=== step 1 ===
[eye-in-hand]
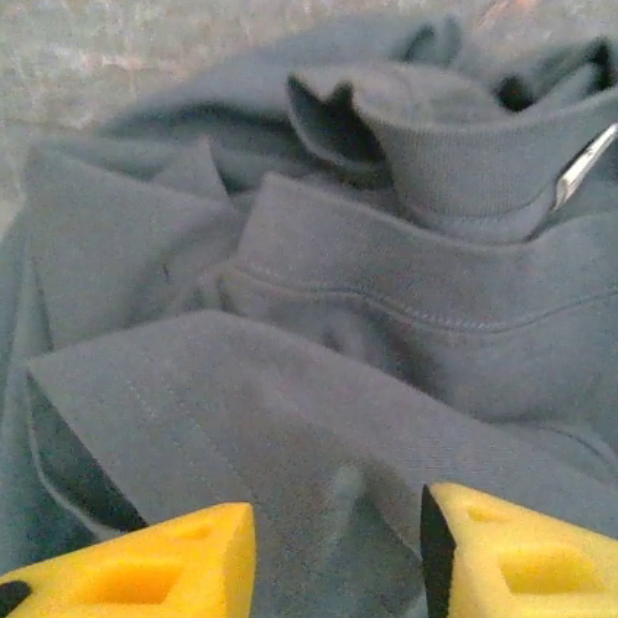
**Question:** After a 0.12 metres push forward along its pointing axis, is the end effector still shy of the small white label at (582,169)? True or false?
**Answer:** False.

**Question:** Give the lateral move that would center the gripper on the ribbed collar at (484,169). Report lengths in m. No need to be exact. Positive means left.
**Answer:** -0.03

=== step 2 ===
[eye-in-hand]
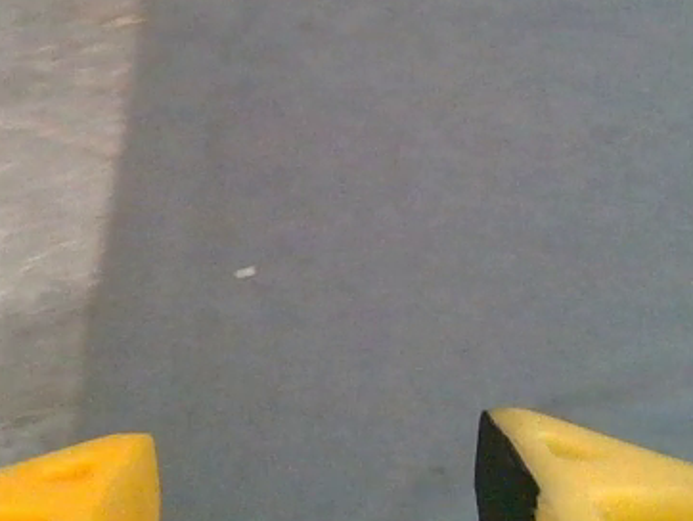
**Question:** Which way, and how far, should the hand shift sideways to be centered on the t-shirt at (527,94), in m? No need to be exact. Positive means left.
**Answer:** -0.07

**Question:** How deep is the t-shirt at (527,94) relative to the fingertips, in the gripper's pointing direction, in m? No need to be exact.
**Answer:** 0.17

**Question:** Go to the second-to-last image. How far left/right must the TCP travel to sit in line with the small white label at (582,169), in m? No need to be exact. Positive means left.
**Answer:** -0.07

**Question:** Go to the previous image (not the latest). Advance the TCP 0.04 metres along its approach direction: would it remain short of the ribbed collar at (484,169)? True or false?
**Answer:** True.

